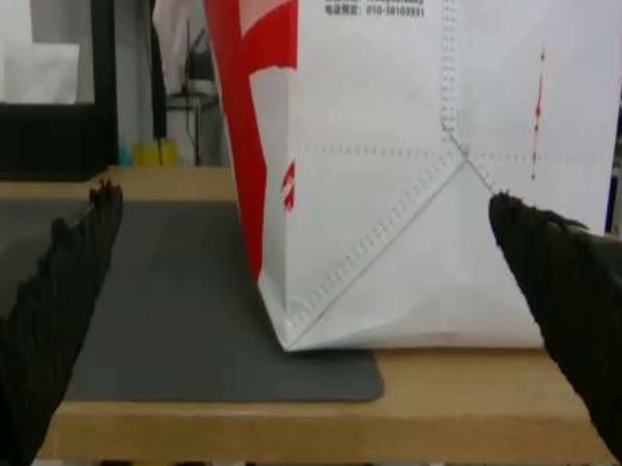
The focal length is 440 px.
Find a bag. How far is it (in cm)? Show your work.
Pixel: (429, 103)
Endpoints: (224, 114), (617, 114)
Size in the image = 617 - 224 = 393 px
Physical size: about 24.8 cm
Depth = focal length * physical size / size in the image = 440 * 24.8 / 393 = 27.8 cm
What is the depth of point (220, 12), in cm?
29.9
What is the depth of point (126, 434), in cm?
24.3
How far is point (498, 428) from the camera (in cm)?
24.0
